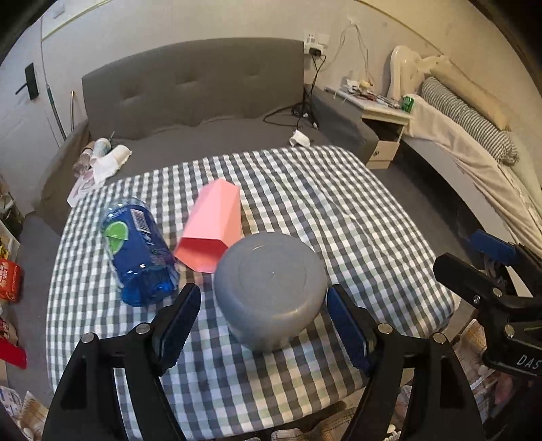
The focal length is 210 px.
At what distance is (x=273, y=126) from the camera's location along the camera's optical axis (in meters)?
0.880

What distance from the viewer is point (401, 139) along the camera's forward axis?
1.134 m

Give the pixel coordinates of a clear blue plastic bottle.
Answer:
[139,251]

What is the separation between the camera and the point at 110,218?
17.5 cm

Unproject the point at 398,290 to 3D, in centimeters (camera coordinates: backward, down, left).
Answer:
(-21.2, 7.2, -16.5)

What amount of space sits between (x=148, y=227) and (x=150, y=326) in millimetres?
144

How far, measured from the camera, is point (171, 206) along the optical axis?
27.8cm

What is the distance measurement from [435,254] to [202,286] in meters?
0.338

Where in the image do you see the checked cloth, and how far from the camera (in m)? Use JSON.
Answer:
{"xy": [356, 217], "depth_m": 0.285}

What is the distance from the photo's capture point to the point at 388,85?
1.078 metres

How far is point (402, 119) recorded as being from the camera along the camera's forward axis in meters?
0.937

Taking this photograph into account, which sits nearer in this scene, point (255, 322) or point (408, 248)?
point (255, 322)

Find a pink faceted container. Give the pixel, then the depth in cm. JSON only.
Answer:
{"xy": [213, 227], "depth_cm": 18.4}

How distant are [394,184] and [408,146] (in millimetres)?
469

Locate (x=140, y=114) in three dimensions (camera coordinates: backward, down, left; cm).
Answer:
(-76.0, -56.4, 59.7)

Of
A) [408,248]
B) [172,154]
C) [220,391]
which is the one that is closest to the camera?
[220,391]

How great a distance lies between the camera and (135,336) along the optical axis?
0.063m

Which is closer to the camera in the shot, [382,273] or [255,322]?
[255,322]

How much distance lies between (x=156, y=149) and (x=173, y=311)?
2.844 ft

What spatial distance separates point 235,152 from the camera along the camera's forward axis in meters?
0.733
